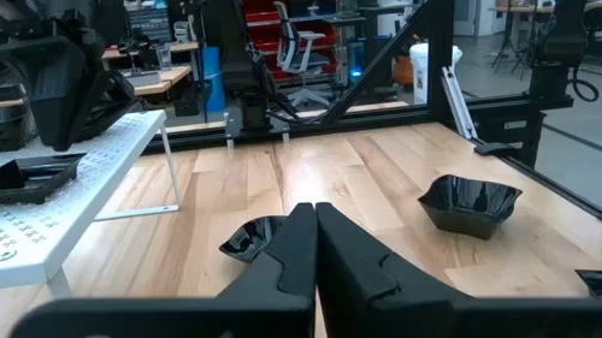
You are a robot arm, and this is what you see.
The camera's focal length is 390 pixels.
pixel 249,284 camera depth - 6.2 centimeters
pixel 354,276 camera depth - 6.8 centimeters
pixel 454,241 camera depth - 40.7 centimeters
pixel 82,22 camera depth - 29.7 centimeters
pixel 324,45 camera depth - 365.1 centimeters
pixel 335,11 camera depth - 387.4 centimeters
